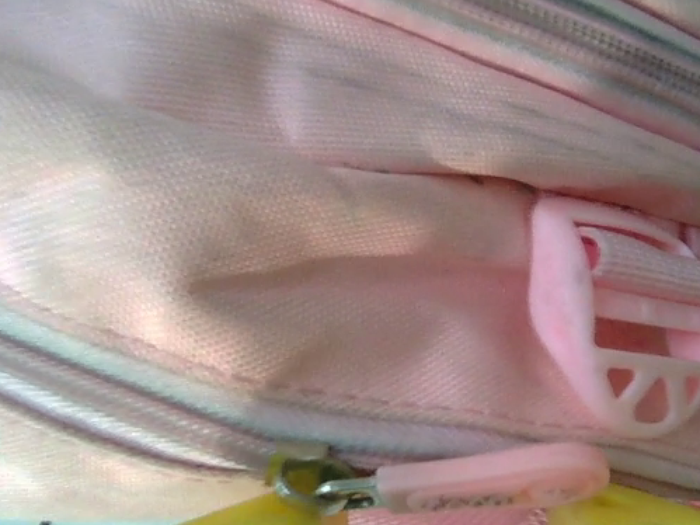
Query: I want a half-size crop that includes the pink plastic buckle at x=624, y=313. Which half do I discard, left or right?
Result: left
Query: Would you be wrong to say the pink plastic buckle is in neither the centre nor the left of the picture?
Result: no
